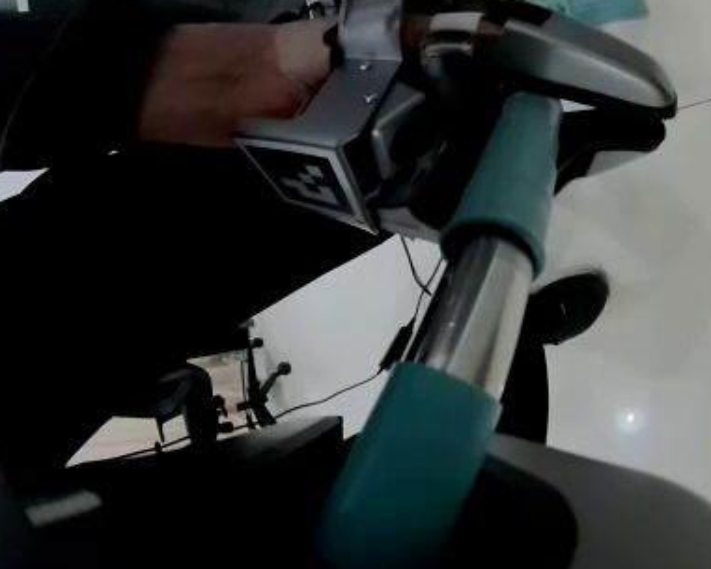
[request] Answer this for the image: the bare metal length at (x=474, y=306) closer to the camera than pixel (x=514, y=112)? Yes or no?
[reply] Yes.
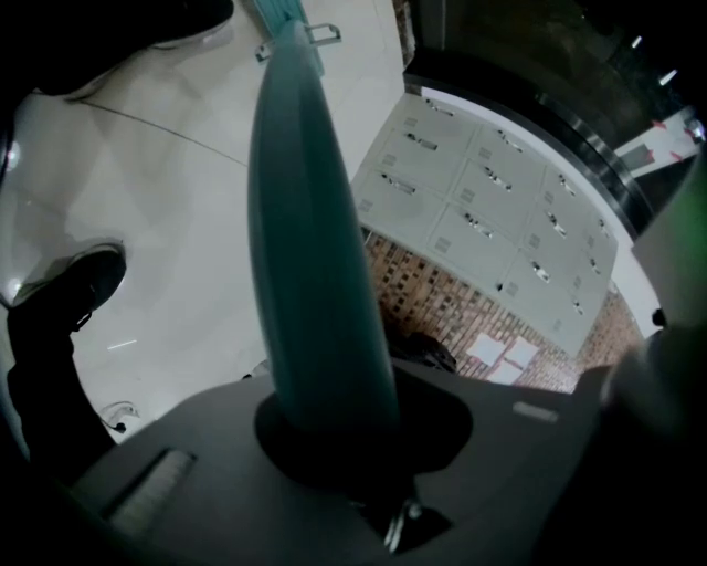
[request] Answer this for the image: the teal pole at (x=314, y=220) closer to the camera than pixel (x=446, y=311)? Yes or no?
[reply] Yes.
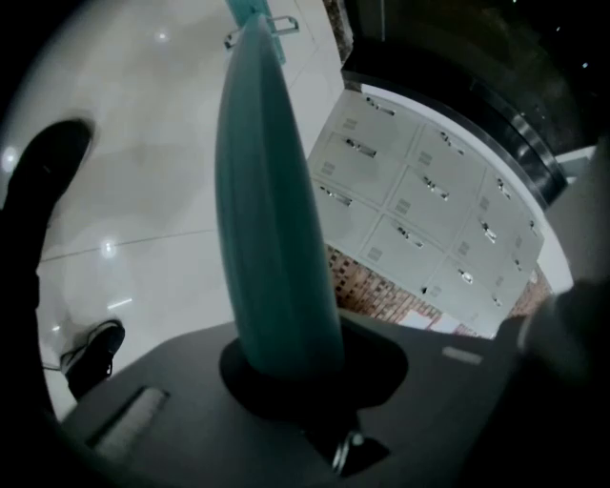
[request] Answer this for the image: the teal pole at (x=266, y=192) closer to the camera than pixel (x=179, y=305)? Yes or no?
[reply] Yes.
